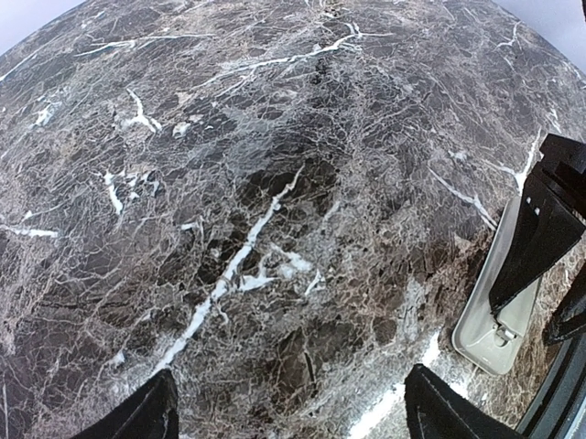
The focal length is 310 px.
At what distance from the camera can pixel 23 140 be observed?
0.221m

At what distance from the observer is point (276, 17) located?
0.296 meters

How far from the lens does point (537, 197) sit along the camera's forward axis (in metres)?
0.132

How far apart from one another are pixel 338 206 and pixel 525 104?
27.6cm

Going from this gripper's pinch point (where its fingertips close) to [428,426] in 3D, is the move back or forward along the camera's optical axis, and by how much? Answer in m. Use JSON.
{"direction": "back", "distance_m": 0.017}

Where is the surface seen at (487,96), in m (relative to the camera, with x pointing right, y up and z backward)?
(0.212, 0.131, -0.265)

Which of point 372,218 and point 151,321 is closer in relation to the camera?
point 151,321

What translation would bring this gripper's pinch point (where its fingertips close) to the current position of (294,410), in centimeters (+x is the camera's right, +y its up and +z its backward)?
(0.2, -5.0, -6.0)

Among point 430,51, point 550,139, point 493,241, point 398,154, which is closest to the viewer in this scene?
point 550,139

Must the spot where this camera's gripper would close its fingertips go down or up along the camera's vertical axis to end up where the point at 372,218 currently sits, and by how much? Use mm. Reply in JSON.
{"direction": "up", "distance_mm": 56}

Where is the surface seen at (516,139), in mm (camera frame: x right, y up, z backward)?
(227, 80, -243)

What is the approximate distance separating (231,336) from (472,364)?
15.4 cm

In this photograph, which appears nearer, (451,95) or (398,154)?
(398,154)

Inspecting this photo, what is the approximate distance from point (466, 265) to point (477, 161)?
9.6 centimetres

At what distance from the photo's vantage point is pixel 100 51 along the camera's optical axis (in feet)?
0.890

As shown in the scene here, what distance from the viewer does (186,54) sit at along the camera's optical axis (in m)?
0.265

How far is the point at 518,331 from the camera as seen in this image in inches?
5.58

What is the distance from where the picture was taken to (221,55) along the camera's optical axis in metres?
0.264

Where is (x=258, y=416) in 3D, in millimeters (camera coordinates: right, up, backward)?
(-15, -108, -150)

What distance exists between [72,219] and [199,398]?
0.150 metres

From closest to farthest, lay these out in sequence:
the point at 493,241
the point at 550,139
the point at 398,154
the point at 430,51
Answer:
the point at 550,139
the point at 493,241
the point at 398,154
the point at 430,51

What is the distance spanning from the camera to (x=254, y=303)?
0.176m

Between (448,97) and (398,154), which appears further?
(448,97)

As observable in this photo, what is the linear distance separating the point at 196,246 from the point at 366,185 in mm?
120

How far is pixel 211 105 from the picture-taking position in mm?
236

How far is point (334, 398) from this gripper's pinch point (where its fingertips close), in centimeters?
8.1

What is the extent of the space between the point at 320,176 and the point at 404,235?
69 mm
